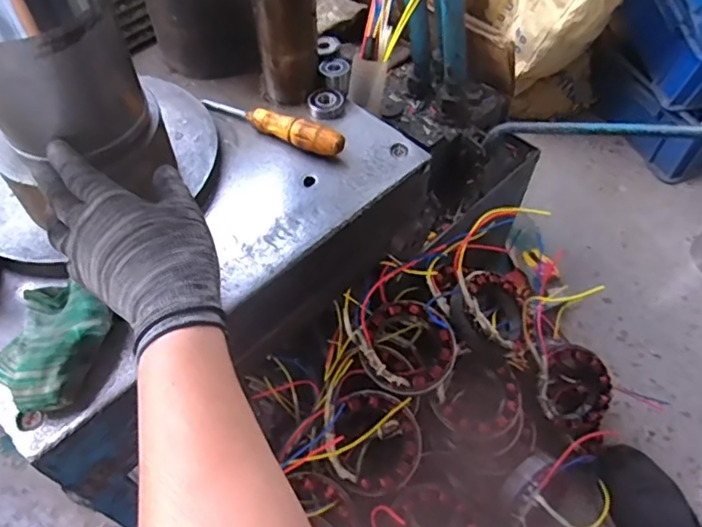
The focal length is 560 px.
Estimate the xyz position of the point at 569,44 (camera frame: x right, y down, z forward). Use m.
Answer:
(0.391, -0.392, 1.027)

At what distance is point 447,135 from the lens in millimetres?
746

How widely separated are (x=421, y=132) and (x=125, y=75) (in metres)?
0.40

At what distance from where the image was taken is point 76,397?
0.42 m

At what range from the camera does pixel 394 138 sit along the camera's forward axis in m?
0.61

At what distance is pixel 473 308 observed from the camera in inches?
27.48

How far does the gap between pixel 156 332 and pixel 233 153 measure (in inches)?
11.39

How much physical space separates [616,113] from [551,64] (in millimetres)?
259

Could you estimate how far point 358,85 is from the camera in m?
0.72

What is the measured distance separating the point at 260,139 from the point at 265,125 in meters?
0.02

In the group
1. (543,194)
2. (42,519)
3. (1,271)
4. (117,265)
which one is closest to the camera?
(117,265)

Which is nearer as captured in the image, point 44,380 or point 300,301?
point 44,380

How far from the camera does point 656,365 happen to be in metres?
0.96

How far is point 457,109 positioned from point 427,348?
327 mm

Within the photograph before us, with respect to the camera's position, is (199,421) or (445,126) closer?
(199,421)

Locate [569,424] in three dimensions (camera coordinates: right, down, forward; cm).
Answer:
(29.3, 21.7, 77.3)

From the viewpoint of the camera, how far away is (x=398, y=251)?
66.0cm

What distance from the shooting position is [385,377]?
67.7 cm

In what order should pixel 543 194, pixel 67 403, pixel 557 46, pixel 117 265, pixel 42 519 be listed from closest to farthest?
pixel 117 265, pixel 67 403, pixel 42 519, pixel 557 46, pixel 543 194

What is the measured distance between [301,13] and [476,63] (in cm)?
32.6

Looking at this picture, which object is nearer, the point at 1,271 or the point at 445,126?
the point at 1,271

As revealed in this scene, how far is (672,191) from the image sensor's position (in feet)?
3.98

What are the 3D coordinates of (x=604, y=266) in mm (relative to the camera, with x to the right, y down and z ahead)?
(474, 5, 1082)
